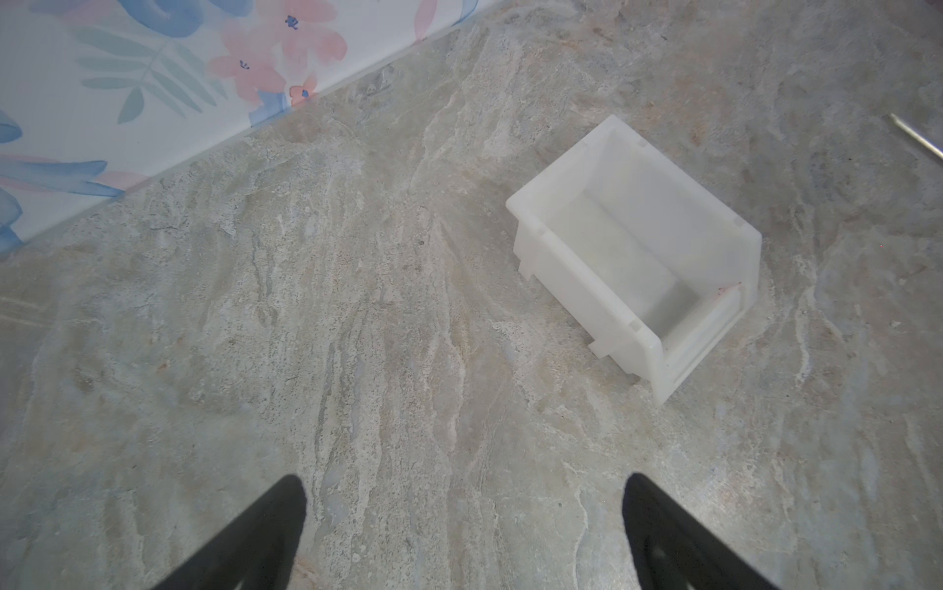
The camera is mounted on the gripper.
How much reach is still needed along the approach axis to get level with the white bin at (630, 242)? In cm, please. Just the number.
=> 23.3
Do I correct left or right to get aligned with the white bin?
=> right
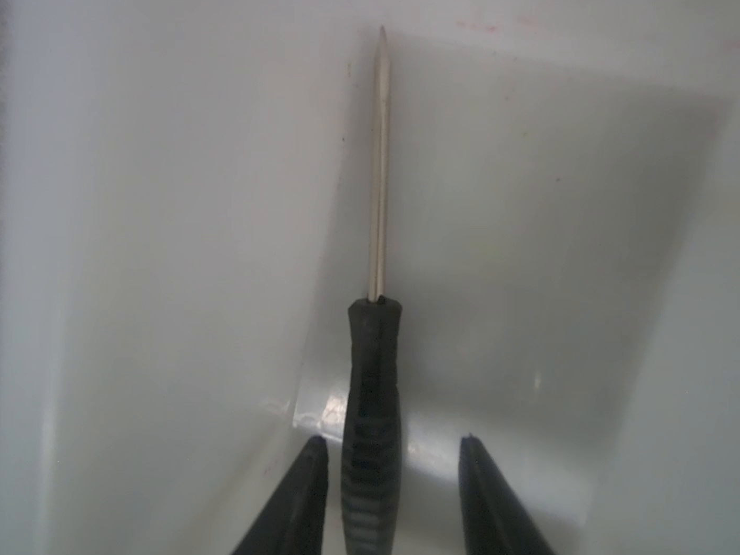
How much reach is still needed along the approach axis to get level with the white bin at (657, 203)? In cm, please. Just the number.
=> 2.9
Do I correct left or right to get aligned with the white bin?
=> right
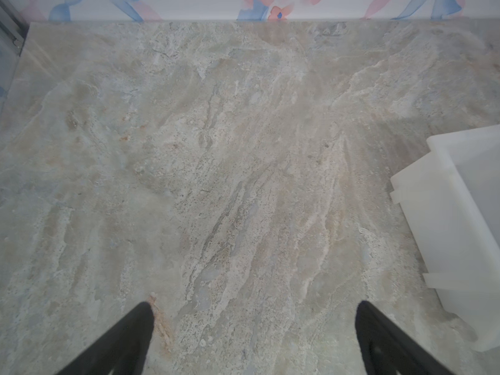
How much reach is still needed along the approach axis to get level with the white bin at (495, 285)? In cm, please. Just the number.
=> 5.1
Do I correct left or right to get aligned with the white bin?
=> right
